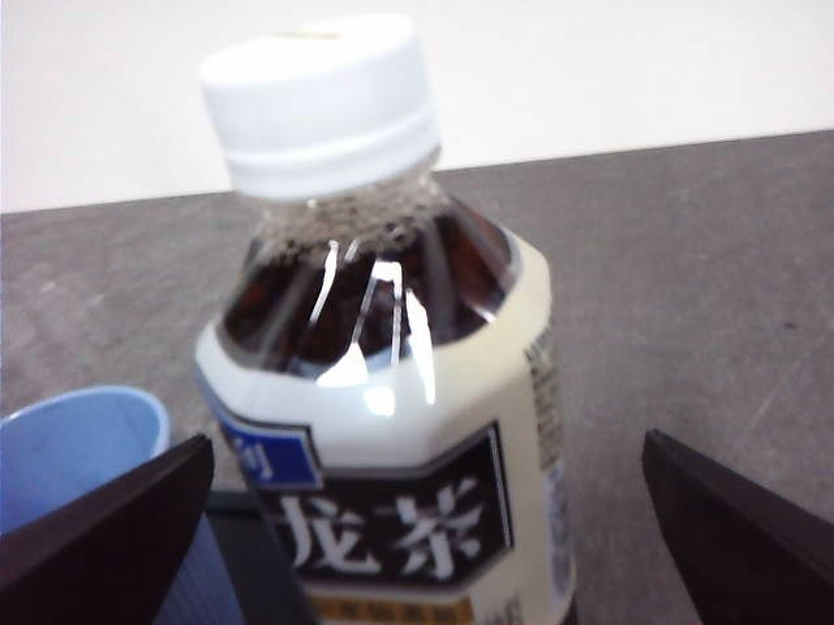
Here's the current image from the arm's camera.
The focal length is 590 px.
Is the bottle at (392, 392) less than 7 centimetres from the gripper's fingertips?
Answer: yes
